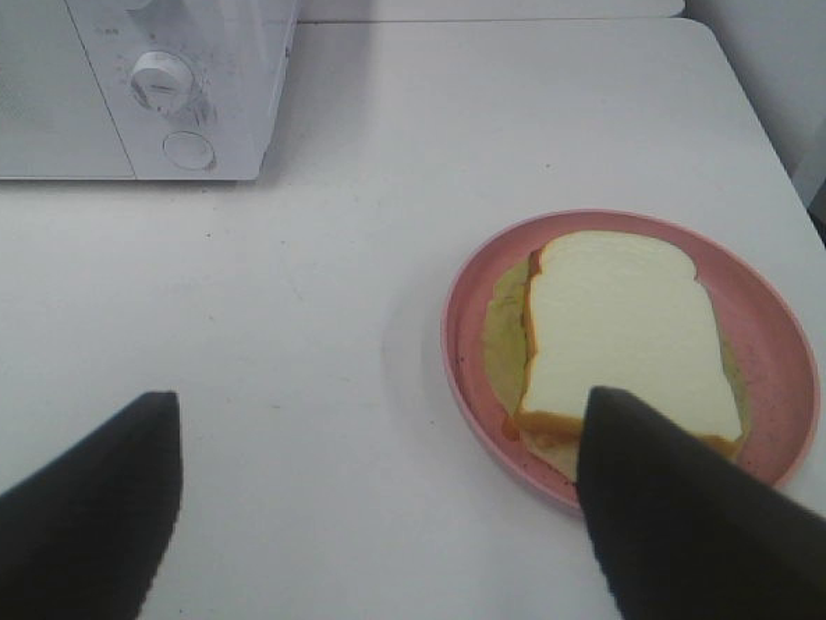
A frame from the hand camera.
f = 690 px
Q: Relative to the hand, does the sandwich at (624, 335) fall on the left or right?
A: right
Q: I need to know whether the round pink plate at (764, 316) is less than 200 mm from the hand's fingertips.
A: no
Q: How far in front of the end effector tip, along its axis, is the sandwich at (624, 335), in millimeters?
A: 230 mm
